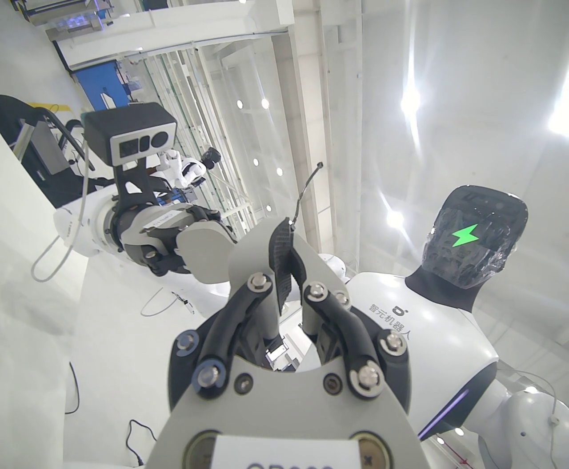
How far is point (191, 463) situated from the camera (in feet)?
0.142

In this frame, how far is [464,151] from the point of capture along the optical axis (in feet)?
9.975

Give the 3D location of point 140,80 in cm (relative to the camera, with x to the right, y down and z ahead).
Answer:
(-321.5, -332.2, 432.2)

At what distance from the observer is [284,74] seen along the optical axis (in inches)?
169.79

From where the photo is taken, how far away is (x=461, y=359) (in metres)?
0.290

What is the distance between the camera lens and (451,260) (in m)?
0.407

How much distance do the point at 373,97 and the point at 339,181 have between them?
1834 mm

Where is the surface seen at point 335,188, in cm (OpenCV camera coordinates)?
(115.3, -114.7, 529.7)

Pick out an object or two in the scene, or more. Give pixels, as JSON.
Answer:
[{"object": "thin black zip tie", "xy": [305, 188]}]

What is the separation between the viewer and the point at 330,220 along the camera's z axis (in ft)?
19.600

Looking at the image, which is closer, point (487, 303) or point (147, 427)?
point (147, 427)

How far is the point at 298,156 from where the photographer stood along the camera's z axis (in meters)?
5.236

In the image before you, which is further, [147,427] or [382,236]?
[382,236]

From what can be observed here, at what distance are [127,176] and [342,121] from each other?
4.871 metres

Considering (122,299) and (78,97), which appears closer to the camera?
(122,299)

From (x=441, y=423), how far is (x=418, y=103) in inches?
165.61

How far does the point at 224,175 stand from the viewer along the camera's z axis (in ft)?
21.771

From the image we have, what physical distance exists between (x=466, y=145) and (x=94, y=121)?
4.145m
